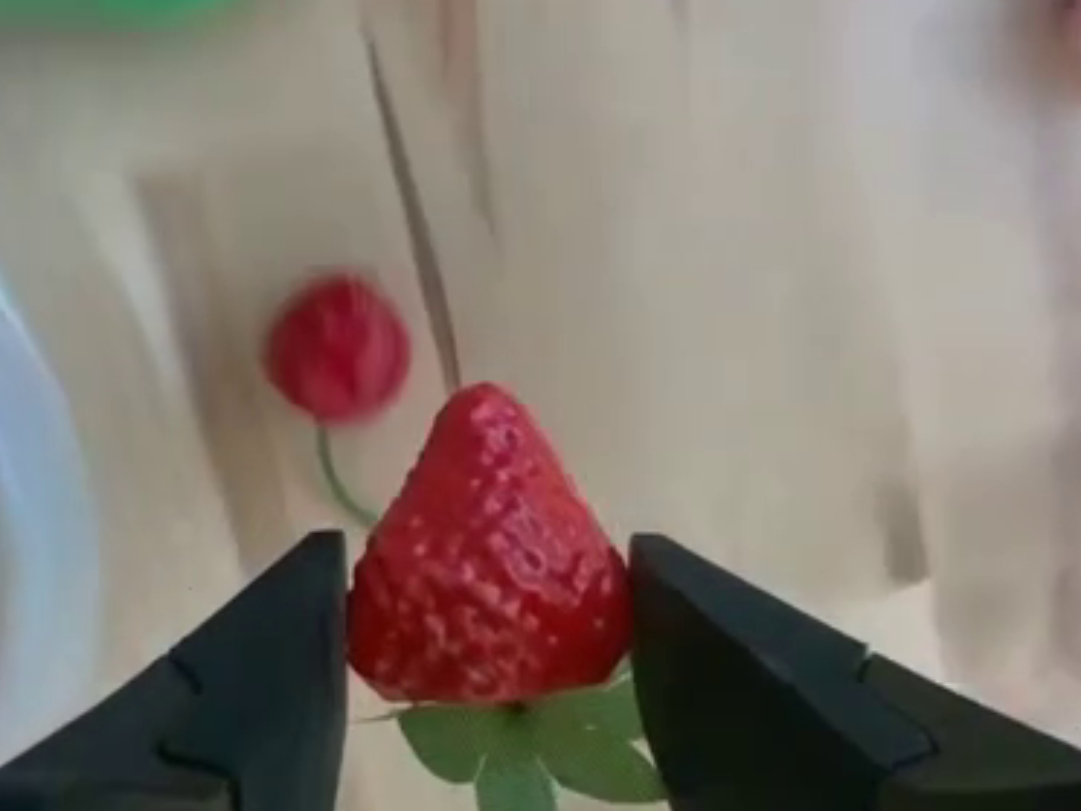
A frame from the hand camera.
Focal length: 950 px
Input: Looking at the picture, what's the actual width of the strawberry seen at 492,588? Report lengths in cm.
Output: Edge to edge, the strawberry seen at 492,588 spans 2.6 centimeters.
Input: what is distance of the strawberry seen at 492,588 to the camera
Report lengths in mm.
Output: The strawberry seen at 492,588 is at a depth of 94 millimeters.
